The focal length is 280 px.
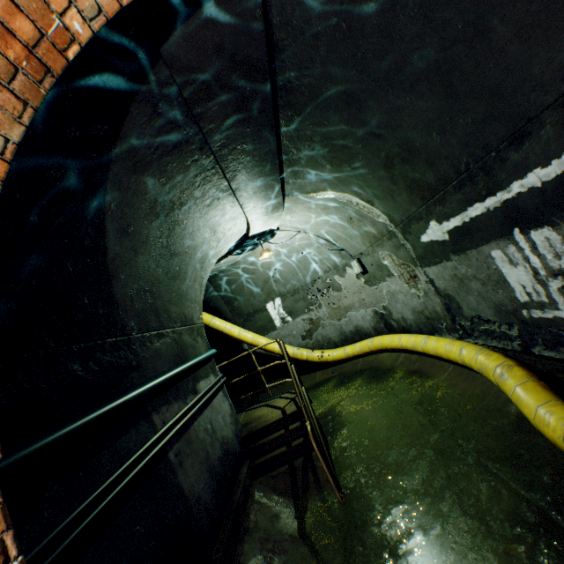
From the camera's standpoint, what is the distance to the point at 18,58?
1044mm

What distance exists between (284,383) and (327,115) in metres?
8.60

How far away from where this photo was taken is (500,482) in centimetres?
306

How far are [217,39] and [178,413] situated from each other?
12.3 feet

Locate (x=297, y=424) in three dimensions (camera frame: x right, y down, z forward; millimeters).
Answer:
(274, 2529, 5012)

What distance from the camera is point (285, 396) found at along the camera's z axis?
6.44 metres

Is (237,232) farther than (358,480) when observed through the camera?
Yes

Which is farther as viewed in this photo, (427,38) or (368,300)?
(368,300)

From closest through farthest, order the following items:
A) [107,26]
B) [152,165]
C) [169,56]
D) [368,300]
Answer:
[107,26] < [169,56] < [152,165] < [368,300]

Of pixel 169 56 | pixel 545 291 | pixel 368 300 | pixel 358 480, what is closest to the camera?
pixel 169 56

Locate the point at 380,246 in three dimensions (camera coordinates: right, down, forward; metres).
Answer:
(2.33, -0.85, 6.69)

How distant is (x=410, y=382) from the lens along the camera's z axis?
20.1 feet

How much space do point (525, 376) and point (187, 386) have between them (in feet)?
14.5

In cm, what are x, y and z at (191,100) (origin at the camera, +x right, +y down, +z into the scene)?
(-80, -162, 251)

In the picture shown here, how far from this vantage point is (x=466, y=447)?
362 cm

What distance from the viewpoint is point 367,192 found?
17.0ft

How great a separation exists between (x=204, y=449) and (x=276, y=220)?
482 cm

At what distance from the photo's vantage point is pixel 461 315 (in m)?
5.08

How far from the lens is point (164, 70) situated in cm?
226

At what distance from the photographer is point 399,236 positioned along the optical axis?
18.7 feet

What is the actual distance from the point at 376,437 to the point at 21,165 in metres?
5.81

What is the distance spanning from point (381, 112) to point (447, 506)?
4492 millimetres

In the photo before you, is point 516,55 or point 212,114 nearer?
point 516,55
